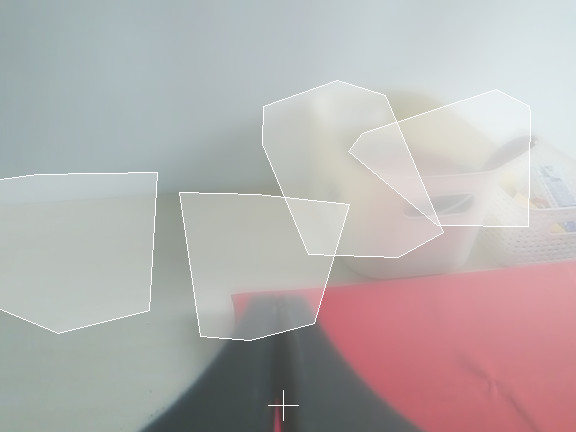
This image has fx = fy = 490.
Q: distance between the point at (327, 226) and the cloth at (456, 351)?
About 21.5 centimetres.
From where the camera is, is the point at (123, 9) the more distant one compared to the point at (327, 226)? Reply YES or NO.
NO.
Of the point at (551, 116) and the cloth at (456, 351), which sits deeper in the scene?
The point at (551, 116).
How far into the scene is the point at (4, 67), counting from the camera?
About 54.2 centimetres.
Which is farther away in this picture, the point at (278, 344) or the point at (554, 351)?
The point at (554, 351).
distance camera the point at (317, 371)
About 8.3 centimetres.
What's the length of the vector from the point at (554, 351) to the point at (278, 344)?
About 47.3 centimetres.
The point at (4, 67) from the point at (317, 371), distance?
About 59.4 centimetres.
